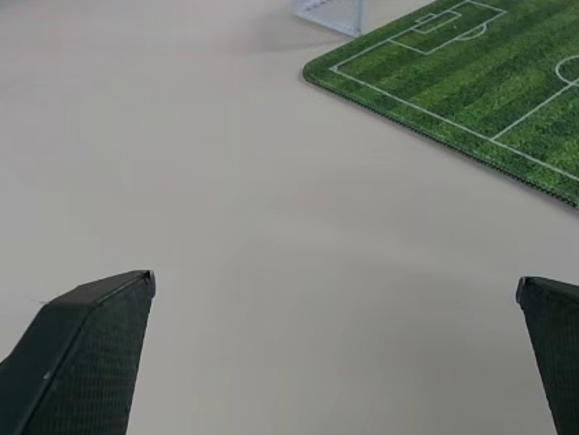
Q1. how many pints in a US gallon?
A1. 8 pints

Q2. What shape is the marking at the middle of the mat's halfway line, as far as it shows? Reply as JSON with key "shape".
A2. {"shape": "circle, partly cut off"}

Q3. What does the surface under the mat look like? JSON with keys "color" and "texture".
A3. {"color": "pale grey", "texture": "smooth"}

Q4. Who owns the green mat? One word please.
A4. Unknown

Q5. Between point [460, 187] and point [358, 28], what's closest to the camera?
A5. Closer: point [460, 187]

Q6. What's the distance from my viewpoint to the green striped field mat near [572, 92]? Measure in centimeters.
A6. 26 cm or so.

